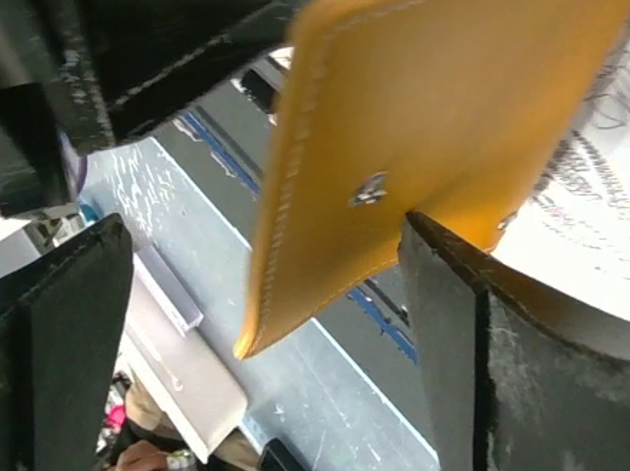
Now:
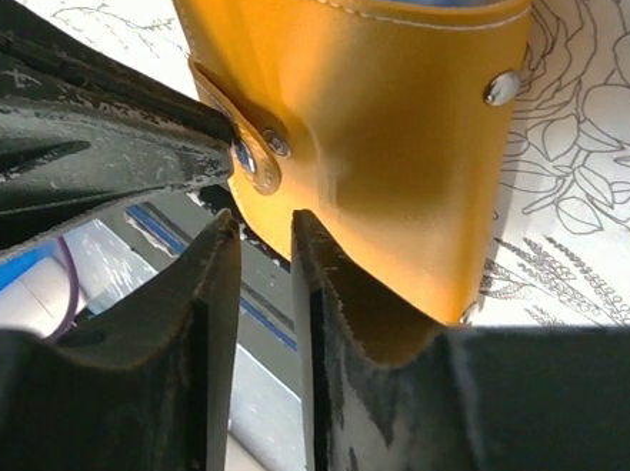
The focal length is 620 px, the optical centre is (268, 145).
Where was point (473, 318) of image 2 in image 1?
hidden
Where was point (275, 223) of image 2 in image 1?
hidden
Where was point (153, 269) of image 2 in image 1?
[168, 154]
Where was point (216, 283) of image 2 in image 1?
on the gripper
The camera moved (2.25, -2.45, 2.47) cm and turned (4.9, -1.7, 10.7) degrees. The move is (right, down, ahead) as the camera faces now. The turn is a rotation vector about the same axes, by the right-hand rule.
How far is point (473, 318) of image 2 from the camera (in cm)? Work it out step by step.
Match in image 1: hidden, so can't triangulate
Depth by eye ≈ 16.6 cm
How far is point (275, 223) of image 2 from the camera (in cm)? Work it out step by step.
Match in image 1: hidden, so can't triangulate
Depth by eye ≈ 17.5 cm
